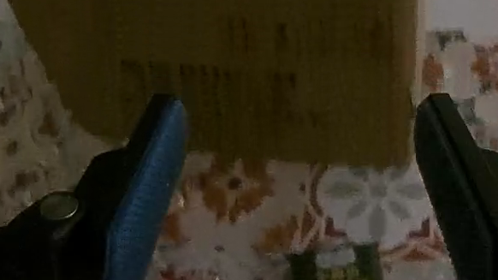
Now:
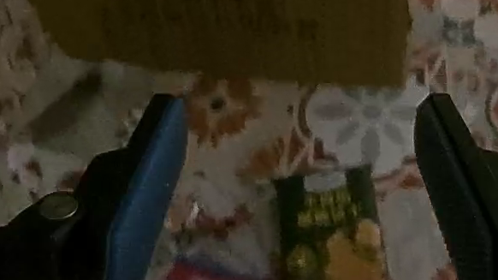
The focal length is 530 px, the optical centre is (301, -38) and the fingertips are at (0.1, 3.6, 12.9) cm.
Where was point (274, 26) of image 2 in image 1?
[288, 117]
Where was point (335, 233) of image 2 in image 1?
out of view
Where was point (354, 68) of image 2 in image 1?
[363, 153]
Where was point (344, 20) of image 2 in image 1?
[353, 113]
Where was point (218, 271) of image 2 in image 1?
out of view
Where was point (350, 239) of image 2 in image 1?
out of view
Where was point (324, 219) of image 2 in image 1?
out of view
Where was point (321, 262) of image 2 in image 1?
out of view
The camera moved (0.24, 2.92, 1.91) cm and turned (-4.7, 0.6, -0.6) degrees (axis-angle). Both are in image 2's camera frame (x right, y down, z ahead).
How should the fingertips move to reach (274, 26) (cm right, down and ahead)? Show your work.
Same point in image 1: (288, 117)
Lens distortion: too large to triangulate
Estimated depth ~ 27.5 cm
Right of the camera = (x - centre x) * depth / focal length = (274 - 301) * 27.5 / 530 = -1.4 cm
Down from the camera = (y - centre y) * depth / focal length = (26 - (-38)) * 27.5 / 530 = 3.3 cm
From the fingertips = (right, down, depth) - fingertips = (-1.4, 3.3, 27.5) - (0.1, 3.6, 12.9) = (-1.5, -0.3, 14.6) cm
Is that point where the fingertips would close? no
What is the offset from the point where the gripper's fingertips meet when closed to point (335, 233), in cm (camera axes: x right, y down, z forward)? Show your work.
Same point in image 1: out of view, so can't triangulate
Estimated depth ~ 21.9 cm
Right of the camera ~ 1.5 cm
Down from the camera ~ 12.4 cm
From the fingertips = (right, down, depth) - fingertips = (1.5, 12.4, 21.9) - (0.1, 3.6, 12.9) = (1.4, 8.8, 9.0) cm
Is that point where the fingertips would close? no
